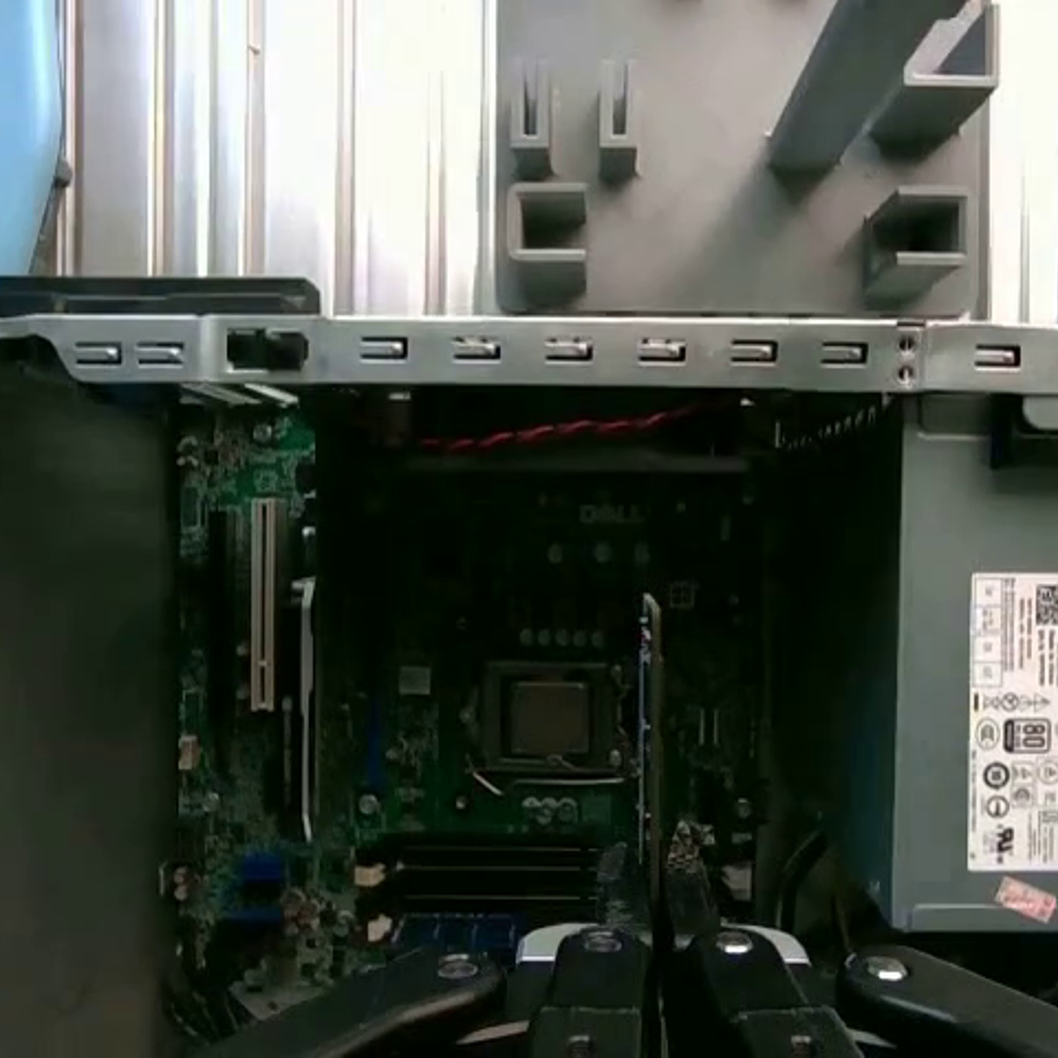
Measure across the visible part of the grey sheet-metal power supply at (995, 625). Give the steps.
Real size ≈ 12.7 cm
Edges: (995, 441), (995, 929)
Size in pixels = 929 - 441 = 488 px
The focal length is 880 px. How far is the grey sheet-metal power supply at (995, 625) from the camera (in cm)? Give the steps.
Distance from the camera = focal length * real size / size in pixels = 880 * 12.7 / 488 = 22.9 cm
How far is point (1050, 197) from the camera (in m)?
0.379
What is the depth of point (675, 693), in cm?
36.7
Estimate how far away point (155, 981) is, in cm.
34.9
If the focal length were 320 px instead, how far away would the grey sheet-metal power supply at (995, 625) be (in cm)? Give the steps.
Distance from the camera = focal length * real size / size in pixels = 320 * 12.7 / 488 = 8.3 cm
